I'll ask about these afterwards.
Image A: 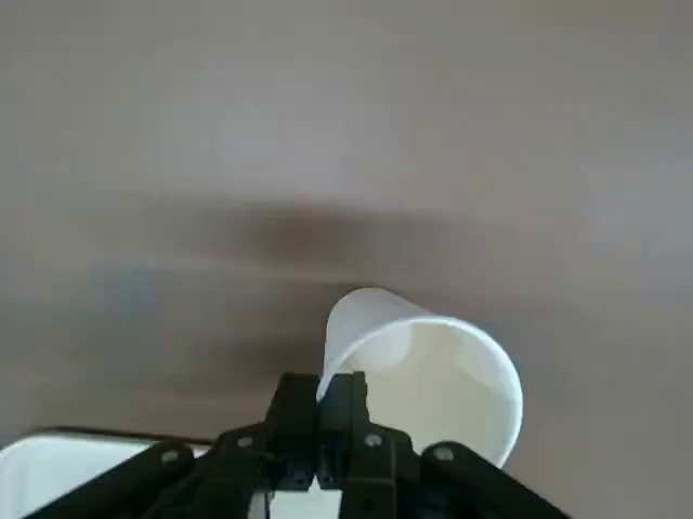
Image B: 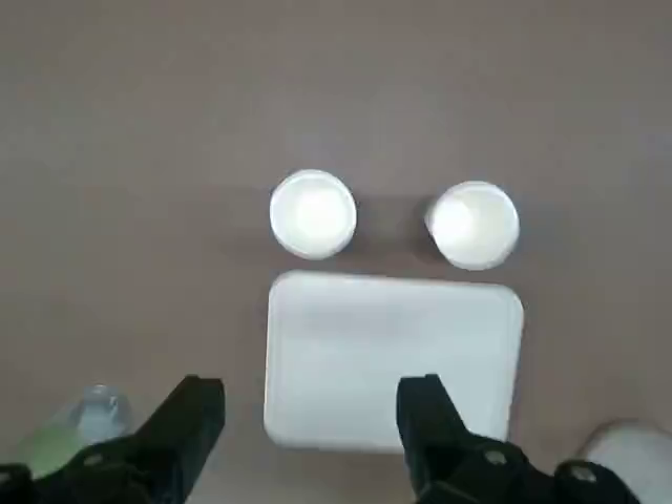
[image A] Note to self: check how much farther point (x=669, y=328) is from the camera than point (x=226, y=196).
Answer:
Around 4.6cm.
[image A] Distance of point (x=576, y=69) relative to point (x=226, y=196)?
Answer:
Around 21.4cm.
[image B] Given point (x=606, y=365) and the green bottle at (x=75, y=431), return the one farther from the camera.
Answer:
Point (x=606, y=365).
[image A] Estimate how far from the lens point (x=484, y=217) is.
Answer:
Around 25.1cm.
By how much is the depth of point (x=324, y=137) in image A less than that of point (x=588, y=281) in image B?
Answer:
26.0cm.
